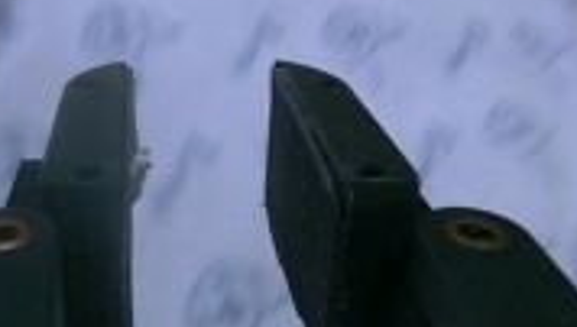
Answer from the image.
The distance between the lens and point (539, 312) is 0.067 metres.
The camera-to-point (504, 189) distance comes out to 0.235 metres.
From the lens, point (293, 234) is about 0.095 metres away.
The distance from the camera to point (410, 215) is 0.079 metres.
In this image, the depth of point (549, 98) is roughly 0.269 metres.
